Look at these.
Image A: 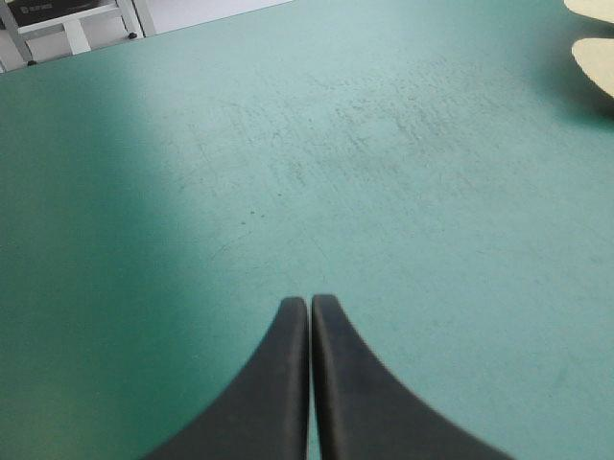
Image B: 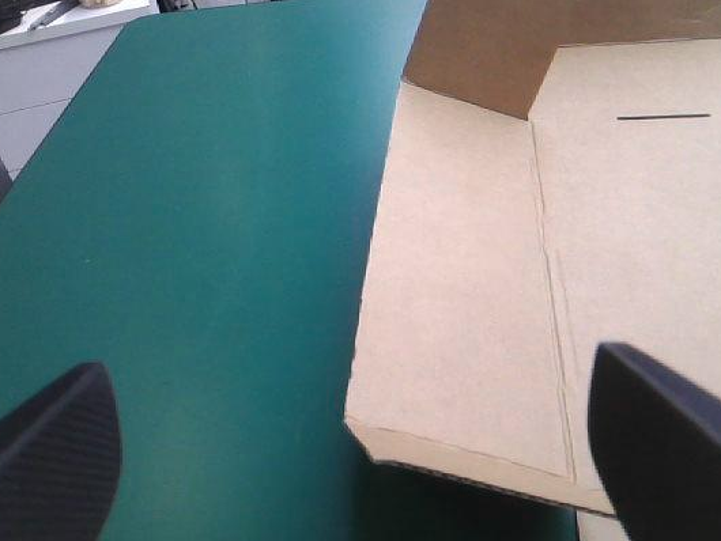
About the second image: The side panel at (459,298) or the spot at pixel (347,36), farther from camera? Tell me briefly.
The spot at pixel (347,36) is further away.
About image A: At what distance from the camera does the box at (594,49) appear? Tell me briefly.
The box at (594,49) sits about 45.8 cm away.
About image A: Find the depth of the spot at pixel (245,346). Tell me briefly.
I'd say 30.2 cm.
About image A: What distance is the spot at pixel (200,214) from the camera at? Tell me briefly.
It's roughly 40.1 cm from the lens.
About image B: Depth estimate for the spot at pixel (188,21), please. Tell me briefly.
I'd say 72.1 cm.
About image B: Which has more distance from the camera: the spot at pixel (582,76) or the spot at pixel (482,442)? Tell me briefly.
The spot at pixel (582,76) is the more distant one.
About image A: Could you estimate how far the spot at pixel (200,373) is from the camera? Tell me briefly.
Somewhere near 29.2 cm.
